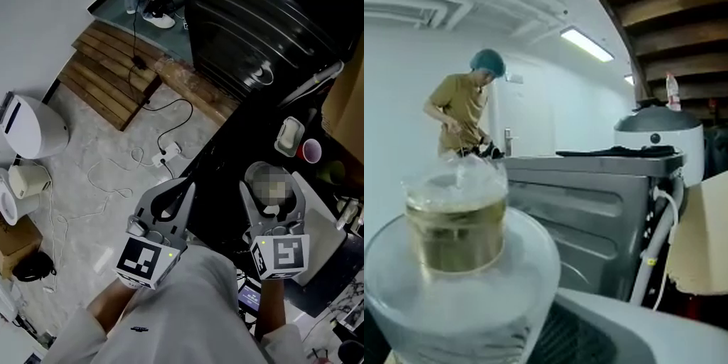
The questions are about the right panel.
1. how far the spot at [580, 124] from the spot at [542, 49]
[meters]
1.419 meters
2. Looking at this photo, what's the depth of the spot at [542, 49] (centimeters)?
287.6 centimeters
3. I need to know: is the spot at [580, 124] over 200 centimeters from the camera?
yes
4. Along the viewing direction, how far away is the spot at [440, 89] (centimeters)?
107.6 centimeters
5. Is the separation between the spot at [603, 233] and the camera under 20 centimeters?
no
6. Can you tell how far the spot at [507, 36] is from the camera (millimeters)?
2335 millimeters
